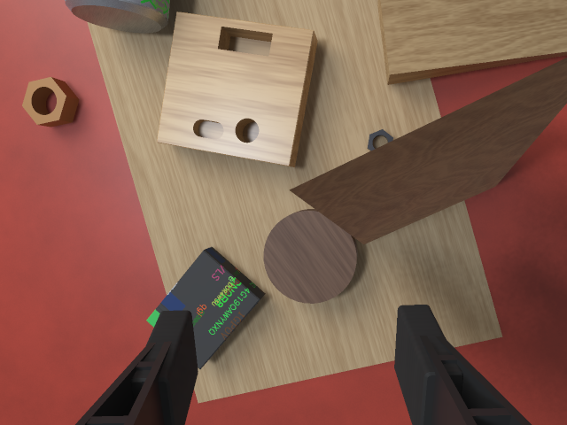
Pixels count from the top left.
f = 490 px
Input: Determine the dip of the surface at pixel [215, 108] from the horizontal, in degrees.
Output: 0
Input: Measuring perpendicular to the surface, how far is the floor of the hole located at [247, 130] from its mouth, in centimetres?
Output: 2.0
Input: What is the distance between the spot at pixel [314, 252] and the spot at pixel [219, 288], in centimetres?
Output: 7.3
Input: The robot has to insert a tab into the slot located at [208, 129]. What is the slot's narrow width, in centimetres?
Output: 1.2
